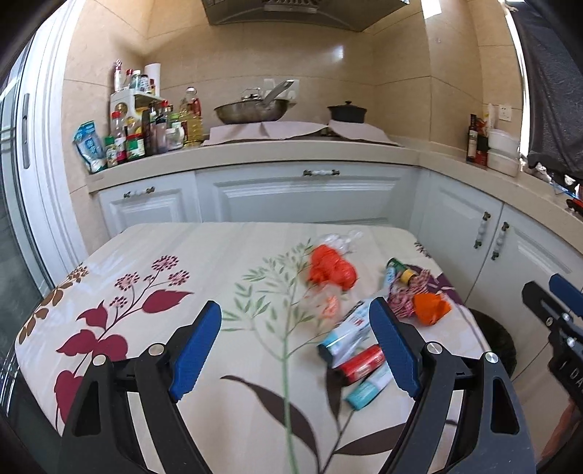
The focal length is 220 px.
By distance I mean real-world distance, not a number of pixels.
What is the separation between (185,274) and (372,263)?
31.6cm

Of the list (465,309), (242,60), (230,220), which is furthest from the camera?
(242,60)

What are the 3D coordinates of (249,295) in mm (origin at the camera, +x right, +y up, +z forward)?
(-62, -69, 297)

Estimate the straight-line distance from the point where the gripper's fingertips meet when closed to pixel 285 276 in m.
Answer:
0.205

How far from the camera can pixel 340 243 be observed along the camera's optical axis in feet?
1.193

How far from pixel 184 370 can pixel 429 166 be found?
33.89 inches

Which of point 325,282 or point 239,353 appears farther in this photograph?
point 325,282

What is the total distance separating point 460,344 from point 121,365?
0.318 m

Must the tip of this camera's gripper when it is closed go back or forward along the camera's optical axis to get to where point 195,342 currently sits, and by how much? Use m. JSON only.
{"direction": "back", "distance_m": 0.049}

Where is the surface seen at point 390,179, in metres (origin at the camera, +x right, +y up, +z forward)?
(0.351, 0.240, 0.741)

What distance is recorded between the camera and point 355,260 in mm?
375

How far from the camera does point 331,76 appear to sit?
967mm

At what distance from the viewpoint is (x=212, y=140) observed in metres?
0.630

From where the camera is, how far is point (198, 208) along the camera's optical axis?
0.647 metres

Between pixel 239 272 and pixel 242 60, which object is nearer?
pixel 239 272

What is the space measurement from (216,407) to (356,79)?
1.446 m

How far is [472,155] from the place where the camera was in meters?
0.711

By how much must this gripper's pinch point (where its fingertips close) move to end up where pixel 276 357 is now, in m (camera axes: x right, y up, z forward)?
(-0.019, -0.083, 0.082)

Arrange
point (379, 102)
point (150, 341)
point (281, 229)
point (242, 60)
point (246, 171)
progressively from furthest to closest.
1. point (379, 102)
2. point (242, 60)
3. point (246, 171)
4. point (281, 229)
5. point (150, 341)

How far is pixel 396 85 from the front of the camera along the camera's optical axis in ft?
2.772

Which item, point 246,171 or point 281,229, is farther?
point 246,171

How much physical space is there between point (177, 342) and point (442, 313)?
27.8cm

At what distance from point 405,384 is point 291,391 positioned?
0.485ft

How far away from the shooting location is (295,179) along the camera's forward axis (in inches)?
26.73

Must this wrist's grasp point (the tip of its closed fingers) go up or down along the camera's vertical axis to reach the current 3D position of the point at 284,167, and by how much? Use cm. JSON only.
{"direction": "up", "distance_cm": 26.6}

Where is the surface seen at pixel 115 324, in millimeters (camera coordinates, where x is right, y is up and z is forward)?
(-252, -112, 223)

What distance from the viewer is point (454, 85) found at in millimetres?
631
